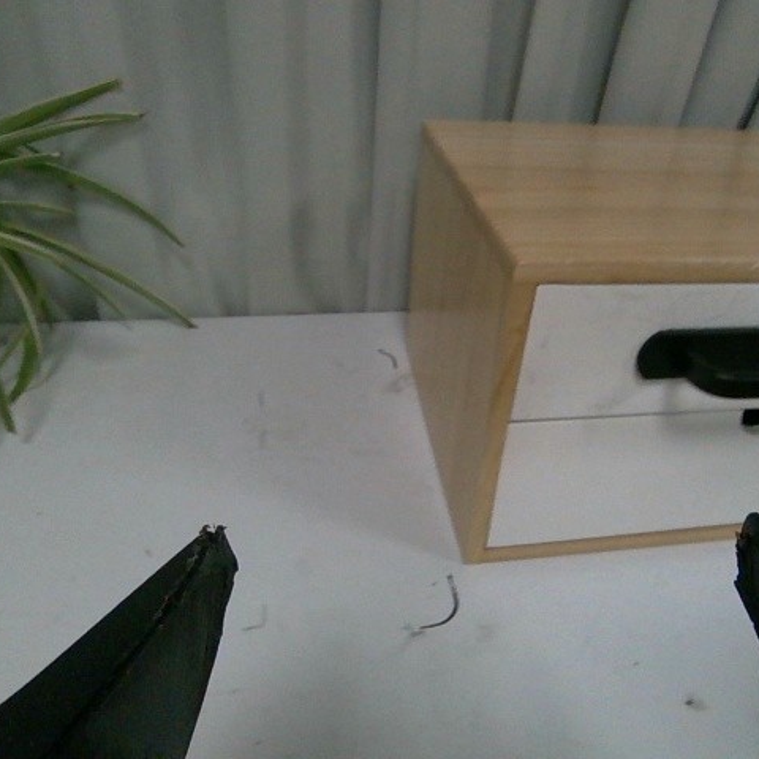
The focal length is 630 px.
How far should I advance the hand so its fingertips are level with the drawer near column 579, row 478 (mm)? 212
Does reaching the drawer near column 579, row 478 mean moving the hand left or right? right
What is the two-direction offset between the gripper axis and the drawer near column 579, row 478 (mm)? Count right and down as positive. [90, 158]
